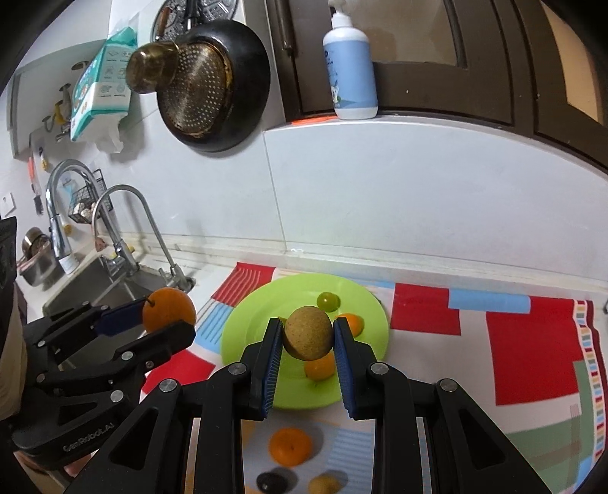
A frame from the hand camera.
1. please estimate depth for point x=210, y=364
about 28.1 centimeters
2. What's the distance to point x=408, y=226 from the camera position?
about 30.3 centimeters
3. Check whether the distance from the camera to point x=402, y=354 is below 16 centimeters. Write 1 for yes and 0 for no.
0
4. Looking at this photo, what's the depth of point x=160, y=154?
about 38.4 centimeters
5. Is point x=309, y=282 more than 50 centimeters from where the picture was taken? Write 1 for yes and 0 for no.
0
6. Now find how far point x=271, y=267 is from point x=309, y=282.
about 8.6 centimeters
